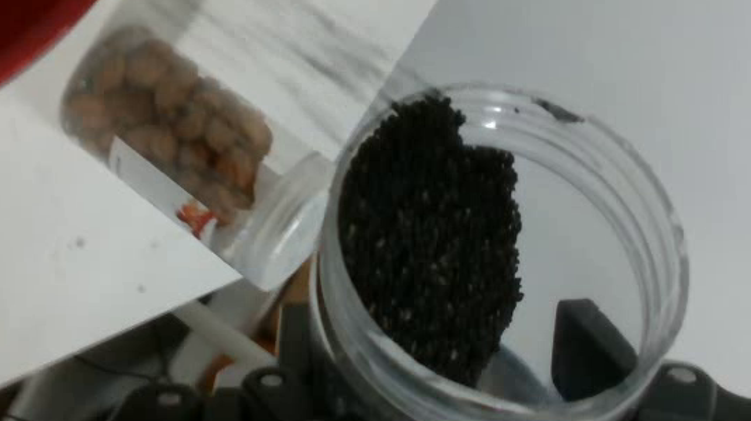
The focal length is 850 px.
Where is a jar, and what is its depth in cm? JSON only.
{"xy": [171, 131], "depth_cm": 36.2}
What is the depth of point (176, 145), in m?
0.361
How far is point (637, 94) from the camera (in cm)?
93.8
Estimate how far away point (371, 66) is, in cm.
73.1
